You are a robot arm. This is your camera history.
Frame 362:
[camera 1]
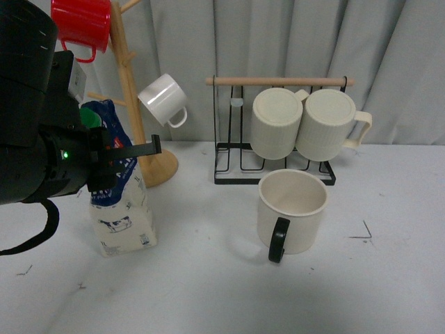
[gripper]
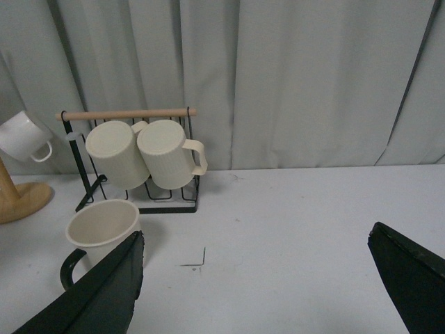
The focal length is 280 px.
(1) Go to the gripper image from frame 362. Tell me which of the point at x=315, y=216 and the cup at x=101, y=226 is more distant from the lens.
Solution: the point at x=315, y=216
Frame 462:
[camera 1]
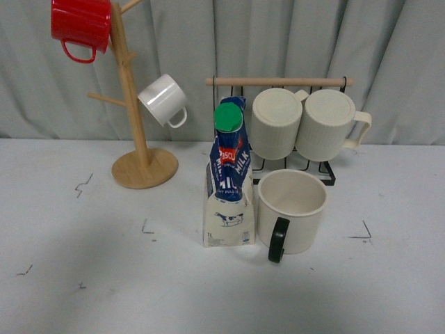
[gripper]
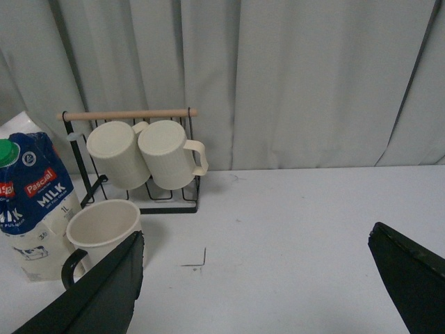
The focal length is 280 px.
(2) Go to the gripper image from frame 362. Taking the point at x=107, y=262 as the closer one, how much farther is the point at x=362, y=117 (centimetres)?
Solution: 46.9 centimeters
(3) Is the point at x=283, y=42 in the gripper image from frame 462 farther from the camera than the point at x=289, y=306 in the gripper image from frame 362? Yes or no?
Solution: yes
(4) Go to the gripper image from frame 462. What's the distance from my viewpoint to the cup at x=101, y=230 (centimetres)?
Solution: 42.1 centimeters
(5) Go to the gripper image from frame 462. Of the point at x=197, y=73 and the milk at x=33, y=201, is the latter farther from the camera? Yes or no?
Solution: no
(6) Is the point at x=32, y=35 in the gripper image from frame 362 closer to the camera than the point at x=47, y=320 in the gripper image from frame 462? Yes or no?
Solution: no
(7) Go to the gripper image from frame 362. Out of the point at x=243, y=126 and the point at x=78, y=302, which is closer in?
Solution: the point at x=78, y=302
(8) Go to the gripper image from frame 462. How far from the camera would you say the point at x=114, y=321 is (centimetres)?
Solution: 7.8 centimeters
